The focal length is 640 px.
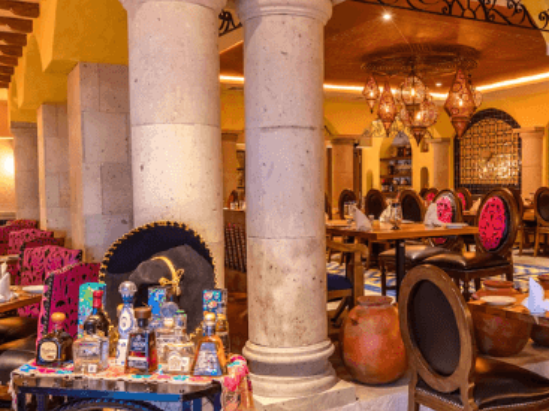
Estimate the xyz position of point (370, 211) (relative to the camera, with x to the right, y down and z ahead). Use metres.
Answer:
(1.45, 0.10, 9.63)

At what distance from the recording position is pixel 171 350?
2.28m

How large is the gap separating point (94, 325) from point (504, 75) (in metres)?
9.89

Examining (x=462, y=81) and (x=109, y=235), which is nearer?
(x=109, y=235)

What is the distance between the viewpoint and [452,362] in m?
2.84

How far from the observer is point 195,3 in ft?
10.1

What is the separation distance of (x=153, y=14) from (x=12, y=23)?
13.6 ft

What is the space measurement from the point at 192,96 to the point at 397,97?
14.4 feet

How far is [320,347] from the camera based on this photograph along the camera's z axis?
129 inches

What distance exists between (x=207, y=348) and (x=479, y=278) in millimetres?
3821

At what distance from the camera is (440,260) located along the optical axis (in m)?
5.53

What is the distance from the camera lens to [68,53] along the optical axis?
5352 millimetres

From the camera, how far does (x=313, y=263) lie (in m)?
3.29

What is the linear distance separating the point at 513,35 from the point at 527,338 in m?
4.58

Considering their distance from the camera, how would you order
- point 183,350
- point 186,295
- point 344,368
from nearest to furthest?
1. point 183,350
2. point 186,295
3. point 344,368

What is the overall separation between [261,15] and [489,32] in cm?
482

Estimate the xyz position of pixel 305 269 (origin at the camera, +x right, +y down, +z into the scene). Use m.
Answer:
(0.16, 0.33, 3.27)

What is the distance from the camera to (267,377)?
3.20m

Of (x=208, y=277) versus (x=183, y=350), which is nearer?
(x=183, y=350)

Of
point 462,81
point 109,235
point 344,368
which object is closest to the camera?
point 344,368

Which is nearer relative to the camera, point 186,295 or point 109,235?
point 186,295

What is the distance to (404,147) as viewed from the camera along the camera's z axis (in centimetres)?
1816

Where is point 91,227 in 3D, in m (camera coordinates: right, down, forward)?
(-1.50, 0.19, 5.38)
